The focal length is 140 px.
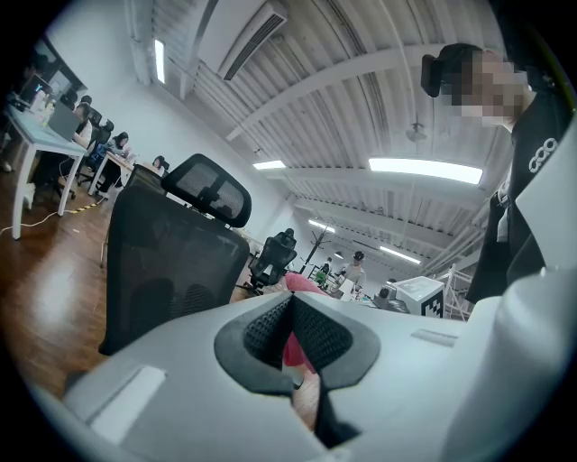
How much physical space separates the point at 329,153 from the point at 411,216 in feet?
7.170

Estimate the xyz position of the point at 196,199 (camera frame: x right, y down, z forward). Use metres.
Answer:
(-0.317, -0.095, 0.404)

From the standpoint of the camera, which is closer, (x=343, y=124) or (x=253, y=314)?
(x=253, y=314)

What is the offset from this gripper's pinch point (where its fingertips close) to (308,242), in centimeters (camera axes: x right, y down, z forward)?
(69.7, 50.7, 509.8)

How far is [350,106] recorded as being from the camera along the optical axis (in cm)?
129.4

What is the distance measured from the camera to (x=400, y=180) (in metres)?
1.669

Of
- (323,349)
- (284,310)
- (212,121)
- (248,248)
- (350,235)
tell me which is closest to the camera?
(323,349)

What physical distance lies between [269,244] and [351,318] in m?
1.956

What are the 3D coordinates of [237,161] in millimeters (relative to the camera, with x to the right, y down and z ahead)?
(-1539, -1941, 3578)

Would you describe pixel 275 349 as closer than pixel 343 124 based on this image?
Yes

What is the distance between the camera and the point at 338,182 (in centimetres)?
260.2

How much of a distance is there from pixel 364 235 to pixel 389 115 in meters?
4.119

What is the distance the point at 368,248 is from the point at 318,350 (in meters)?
5.261

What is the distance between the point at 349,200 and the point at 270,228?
2.858m

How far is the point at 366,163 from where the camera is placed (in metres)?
2.027

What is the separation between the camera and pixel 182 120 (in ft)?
7.411

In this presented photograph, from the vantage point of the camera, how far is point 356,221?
138.45 inches

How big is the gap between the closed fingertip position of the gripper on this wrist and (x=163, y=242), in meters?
0.414

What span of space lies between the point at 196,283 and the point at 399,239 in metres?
4.733

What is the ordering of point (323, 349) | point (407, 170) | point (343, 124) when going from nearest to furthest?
point (323, 349) → point (407, 170) → point (343, 124)

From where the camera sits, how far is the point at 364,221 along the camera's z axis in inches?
132.18

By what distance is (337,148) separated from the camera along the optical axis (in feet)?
6.887

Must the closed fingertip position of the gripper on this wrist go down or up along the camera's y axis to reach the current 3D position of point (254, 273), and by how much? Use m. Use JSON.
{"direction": "down", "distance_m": 0.620}

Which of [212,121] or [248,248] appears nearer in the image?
[248,248]

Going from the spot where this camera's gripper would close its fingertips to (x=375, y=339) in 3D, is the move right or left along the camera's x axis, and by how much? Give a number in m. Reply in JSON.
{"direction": "right", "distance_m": 0.032}

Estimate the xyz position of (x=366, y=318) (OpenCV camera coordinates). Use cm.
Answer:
(4.4, 5.2, 6.4)

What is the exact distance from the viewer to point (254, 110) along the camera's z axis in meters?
2.124
